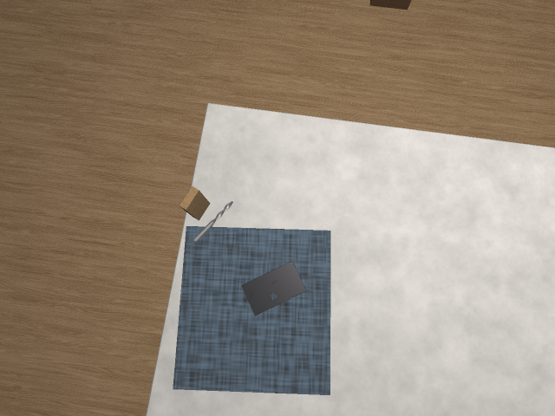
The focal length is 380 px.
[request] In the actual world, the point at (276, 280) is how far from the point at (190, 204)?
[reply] 20 cm
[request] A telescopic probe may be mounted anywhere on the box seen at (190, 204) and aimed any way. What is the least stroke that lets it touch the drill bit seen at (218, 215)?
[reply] 2 cm
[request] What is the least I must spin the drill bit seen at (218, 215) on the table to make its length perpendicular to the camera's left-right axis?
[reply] 46°
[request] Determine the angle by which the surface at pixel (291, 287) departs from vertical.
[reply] 90°
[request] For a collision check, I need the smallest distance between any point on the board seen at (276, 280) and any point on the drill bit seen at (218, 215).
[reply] 11 cm
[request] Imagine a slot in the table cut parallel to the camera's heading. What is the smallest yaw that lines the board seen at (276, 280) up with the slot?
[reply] 68°
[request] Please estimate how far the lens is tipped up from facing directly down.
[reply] 12°
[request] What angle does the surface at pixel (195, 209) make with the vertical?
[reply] 0°
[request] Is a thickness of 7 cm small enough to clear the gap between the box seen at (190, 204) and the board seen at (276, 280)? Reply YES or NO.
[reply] YES
